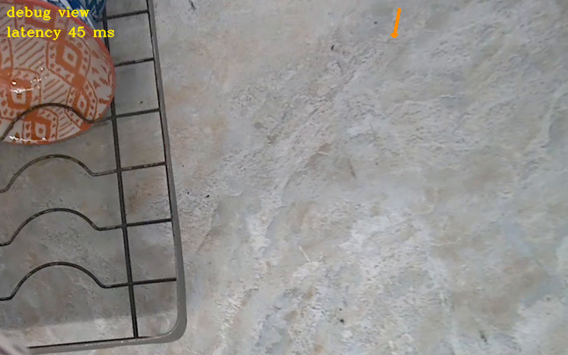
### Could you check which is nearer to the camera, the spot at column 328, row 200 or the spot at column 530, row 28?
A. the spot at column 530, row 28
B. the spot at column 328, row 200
B.

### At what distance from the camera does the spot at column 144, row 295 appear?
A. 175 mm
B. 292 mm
B.

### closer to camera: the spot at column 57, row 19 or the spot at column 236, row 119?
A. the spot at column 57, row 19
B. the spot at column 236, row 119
A.

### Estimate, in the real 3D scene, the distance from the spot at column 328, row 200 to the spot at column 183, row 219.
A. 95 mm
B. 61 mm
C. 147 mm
A.

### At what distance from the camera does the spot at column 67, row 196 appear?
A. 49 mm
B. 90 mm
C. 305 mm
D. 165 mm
C.

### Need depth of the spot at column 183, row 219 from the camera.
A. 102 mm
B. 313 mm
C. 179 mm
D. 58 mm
B.

